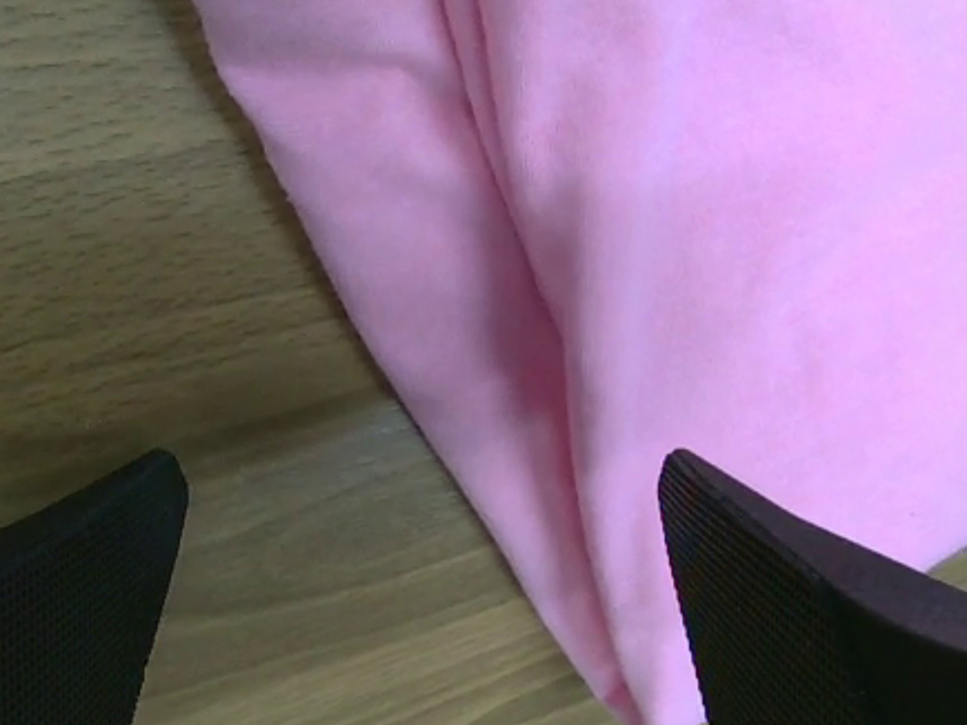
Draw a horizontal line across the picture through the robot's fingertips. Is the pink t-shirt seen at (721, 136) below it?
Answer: no
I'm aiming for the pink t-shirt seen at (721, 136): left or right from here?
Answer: right
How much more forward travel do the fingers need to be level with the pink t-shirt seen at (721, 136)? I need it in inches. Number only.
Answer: 1.7
